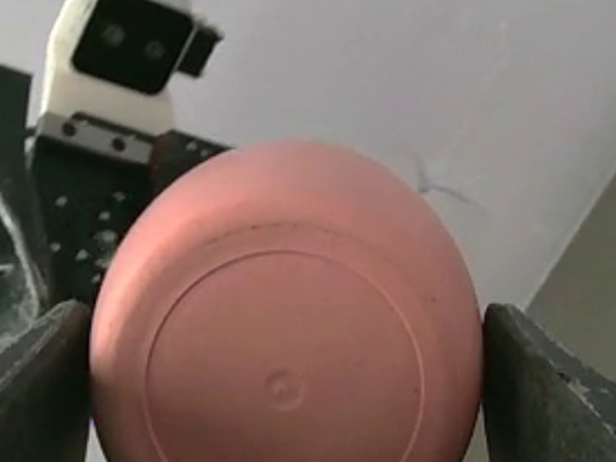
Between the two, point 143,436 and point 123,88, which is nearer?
point 143,436

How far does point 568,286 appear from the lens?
0.748 meters

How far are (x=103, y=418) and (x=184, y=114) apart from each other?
0.607 m

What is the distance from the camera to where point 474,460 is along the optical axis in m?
0.758

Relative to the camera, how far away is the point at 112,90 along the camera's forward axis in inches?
13.91

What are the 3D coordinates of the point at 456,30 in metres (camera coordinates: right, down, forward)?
(0.127, -0.172, 0.741)

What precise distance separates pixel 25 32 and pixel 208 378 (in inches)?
23.20

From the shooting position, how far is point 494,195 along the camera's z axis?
0.812 m

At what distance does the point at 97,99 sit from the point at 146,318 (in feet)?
0.818

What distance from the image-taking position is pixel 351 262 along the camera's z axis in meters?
0.116

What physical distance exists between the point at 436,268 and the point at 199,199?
0.034 meters

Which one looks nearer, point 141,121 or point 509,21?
point 141,121

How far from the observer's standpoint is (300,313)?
0.116 meters

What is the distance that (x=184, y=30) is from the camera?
34.8 cm

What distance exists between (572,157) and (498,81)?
112 millimetres

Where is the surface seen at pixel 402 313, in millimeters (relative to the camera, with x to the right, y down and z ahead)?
(13, 11, 117)

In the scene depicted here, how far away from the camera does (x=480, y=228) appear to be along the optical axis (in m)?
0.822

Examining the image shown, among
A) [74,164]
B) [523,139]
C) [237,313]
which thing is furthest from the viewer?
[523,139]

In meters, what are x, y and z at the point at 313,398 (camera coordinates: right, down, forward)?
(0.001, 0.022, 0.118)

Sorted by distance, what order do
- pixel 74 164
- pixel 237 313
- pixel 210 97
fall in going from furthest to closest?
pixel 210 97, pixel 74 164, pixel 237 313

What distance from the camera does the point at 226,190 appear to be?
119mm

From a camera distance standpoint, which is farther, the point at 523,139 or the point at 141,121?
the point at 523,139

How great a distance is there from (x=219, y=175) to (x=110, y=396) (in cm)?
3.4
